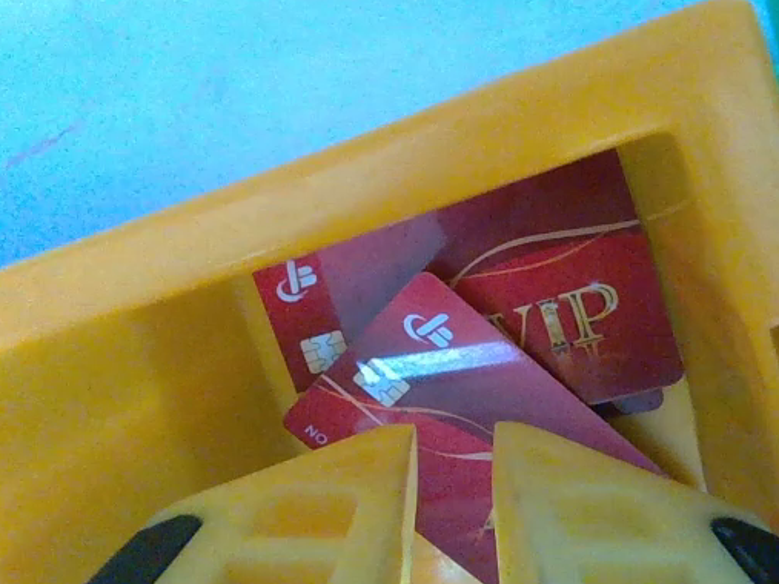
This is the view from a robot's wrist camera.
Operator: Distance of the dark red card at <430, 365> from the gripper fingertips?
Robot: It's 3.6 cm.
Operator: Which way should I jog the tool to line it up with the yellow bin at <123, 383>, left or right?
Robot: Pretty sure it's left.
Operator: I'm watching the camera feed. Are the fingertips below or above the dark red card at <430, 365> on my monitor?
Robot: The fingertips appear below the dark red card at <430, 365> in the picture.
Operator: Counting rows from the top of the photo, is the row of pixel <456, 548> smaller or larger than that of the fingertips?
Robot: The row number is larger for pixel <456, 548>.
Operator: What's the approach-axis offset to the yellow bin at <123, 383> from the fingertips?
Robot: Something like 1.5 cm.
